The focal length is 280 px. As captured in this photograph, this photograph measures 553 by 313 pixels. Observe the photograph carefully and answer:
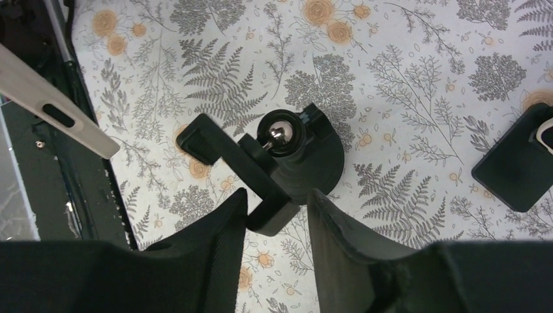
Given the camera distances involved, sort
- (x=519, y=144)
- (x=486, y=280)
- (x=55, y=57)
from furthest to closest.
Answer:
(x=55, y=57), (x=519, y=144), (x=486, y=280)

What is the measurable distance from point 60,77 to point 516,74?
1.950ft

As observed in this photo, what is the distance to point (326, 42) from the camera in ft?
1.18

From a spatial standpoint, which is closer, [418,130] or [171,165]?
[418,130]

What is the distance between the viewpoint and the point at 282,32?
368mm

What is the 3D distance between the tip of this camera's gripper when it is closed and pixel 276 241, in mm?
214

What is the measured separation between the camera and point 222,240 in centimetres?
8.5

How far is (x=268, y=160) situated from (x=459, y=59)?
0.32m

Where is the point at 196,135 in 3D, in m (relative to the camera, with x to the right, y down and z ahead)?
(-0.046, -0.014, 0.158)

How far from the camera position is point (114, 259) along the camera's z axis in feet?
0.12

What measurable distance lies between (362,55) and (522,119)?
0.20 meters

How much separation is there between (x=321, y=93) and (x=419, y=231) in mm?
203

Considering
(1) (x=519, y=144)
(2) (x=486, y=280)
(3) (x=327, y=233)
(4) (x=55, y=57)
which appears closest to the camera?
(2) (x=486, y=280)

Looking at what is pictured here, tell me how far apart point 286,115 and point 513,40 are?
0.35m

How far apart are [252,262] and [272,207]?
9.46 inches

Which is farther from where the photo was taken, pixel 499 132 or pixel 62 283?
pixel 499 132

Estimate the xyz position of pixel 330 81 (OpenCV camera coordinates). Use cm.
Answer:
(6.5, -9.8, 35.5)

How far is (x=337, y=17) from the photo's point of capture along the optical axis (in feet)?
1.19

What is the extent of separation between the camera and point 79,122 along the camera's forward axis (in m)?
0.15

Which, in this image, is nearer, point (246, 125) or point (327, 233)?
point (327, 233)

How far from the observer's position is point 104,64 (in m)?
0.40

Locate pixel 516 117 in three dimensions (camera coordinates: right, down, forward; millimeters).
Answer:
(278, -50, 327)

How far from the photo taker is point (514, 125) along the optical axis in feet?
1.06

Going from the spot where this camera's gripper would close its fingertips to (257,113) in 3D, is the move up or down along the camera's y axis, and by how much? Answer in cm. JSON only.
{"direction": "up", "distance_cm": 7.7}

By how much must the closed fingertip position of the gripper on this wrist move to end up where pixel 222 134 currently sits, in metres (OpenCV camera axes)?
(-0.030, -0.032, 0.001)

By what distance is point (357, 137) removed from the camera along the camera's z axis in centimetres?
34.6

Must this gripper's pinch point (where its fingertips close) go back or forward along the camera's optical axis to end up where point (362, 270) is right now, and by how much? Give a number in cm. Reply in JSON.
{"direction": "back", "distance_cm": 9.8}
